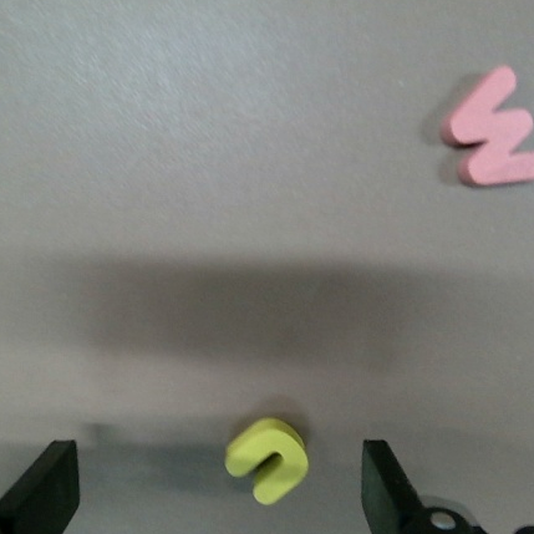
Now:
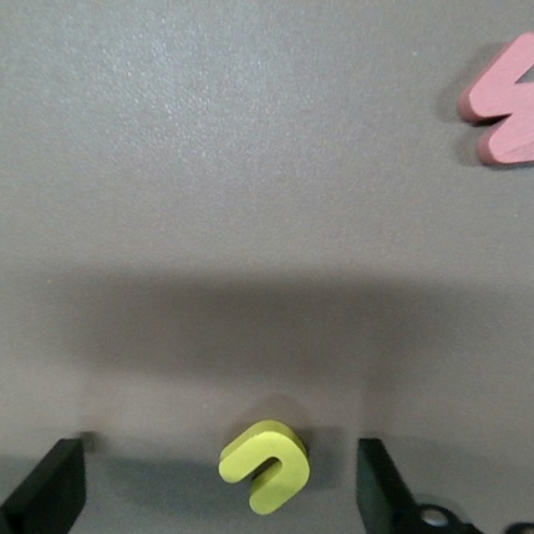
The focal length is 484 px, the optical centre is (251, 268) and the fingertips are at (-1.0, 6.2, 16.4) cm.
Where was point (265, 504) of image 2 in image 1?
[268, 495]
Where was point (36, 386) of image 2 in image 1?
[37, 376]
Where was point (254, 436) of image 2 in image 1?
[257, 433]
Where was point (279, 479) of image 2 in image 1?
[281, 472]
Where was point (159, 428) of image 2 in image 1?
[163, 420]
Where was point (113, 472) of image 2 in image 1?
[117, 458]
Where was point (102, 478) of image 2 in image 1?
[106, 463]
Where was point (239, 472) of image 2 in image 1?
[244, 467]
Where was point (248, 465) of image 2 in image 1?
[252, 461]
